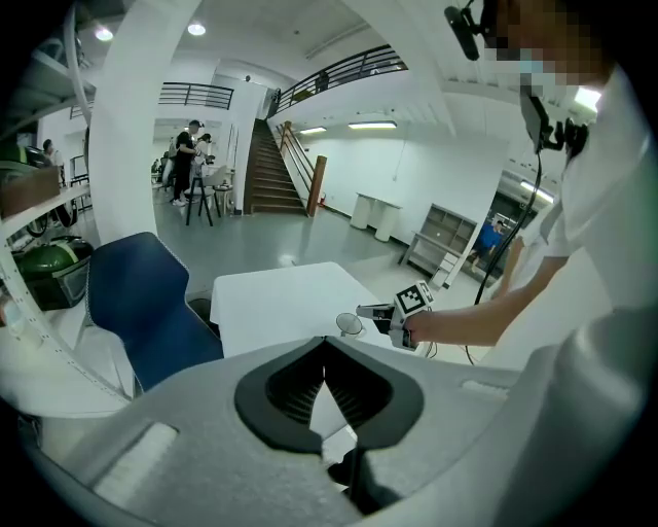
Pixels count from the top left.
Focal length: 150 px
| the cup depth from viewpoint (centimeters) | 42 |
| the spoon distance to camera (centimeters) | Not in this picture. |
